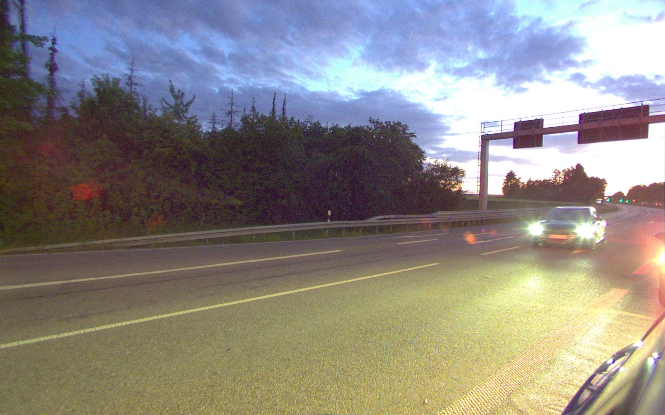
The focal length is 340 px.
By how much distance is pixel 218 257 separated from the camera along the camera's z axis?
32.1 feet

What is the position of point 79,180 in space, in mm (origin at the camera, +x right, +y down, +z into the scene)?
(-10619, -974, 14678)

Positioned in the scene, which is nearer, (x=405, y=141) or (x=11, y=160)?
(x=11, y=160)

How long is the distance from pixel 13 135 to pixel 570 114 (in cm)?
3385

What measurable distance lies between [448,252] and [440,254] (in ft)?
1.24

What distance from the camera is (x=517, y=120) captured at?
2957 cm

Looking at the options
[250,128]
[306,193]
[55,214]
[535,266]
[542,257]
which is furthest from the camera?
[306,193]

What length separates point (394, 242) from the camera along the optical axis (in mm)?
13904

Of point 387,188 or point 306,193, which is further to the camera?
point 387,188

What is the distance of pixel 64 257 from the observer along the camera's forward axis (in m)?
9.57

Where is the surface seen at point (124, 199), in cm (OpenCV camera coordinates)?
(-946, -17, 1597)

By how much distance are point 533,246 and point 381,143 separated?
14.1 m

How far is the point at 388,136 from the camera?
2456 cm

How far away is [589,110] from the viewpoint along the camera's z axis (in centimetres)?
2558

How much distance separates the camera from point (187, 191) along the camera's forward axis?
17193mm

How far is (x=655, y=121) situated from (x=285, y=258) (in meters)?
27.5

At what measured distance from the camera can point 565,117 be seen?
26182 millimetres

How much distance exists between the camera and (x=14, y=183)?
13653mm

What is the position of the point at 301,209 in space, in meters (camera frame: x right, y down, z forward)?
(-1.59, 0.32, 20.79)

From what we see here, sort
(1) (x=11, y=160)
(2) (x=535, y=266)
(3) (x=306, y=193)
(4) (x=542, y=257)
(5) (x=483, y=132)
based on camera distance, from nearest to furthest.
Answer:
1. (2) (x=535, y=266)
2. (4) (x=542, y=257)
3. (1) (x=11, y=160)
4. (3) (x=306, y=193)
5. (5) (x=483, y=132)

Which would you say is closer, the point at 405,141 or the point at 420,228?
the point at 420,228

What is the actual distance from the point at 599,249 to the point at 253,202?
15.4 m

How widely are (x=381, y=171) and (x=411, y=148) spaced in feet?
21.6
